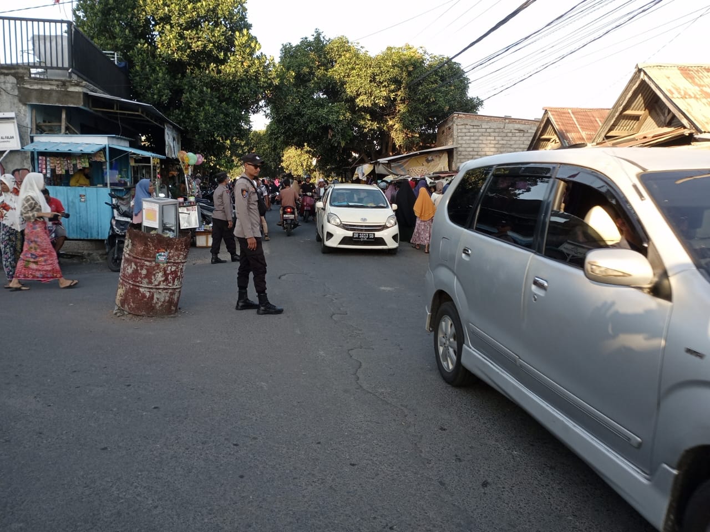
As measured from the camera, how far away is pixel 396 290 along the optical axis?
368 inches

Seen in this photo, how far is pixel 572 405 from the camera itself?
296cm

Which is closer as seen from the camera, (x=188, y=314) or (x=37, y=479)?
(x=37, y=479)

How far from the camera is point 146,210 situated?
7684mm

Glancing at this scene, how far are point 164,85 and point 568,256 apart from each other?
18.0 m

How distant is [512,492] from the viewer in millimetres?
3205

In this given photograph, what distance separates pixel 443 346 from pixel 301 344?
174 cm

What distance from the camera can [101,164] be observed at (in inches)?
573

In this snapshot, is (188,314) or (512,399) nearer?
(512,399)

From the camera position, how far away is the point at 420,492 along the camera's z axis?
10.4 feet

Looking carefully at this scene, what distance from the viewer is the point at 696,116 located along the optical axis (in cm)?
1066

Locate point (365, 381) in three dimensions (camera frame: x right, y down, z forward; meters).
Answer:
(0.09, 1.00, 5.00)

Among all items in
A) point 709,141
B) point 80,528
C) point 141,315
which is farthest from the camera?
point 709,141

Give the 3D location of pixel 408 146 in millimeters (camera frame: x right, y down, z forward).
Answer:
(2514, -5640, 27250)

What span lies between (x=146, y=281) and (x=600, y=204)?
555 cm

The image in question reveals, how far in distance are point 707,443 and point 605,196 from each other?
1.42 m

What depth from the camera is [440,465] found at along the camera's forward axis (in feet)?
11.5

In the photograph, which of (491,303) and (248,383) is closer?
(491,303)

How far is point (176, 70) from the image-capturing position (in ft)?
64.8

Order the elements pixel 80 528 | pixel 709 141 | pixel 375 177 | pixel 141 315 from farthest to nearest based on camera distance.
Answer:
1. pixel 375 177
2. pixel 709 141
3. pixel 141 315
4. pixel 80 528

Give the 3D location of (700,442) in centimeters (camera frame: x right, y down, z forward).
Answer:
(124, 63, 208)

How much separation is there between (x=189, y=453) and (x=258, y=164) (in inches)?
171

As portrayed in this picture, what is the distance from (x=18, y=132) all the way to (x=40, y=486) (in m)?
11.3
